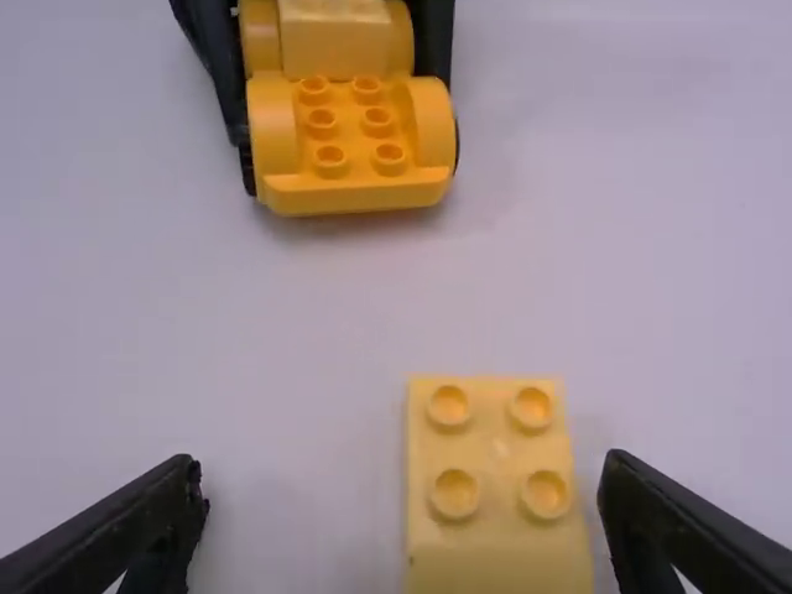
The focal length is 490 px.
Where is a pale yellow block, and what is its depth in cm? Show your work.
Position in the image: (501, 484)
Edges: (404, 485), (576, 485)
Size in the image = 576 - 404 = 172 px
Physical size ≈ 3.2 cm
Distance = focal length × physical size / size in the image = 490 × 3.2 / 172 = 9.1 cm
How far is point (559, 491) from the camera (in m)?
0.090
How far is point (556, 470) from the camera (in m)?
0.091
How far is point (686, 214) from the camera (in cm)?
16.2
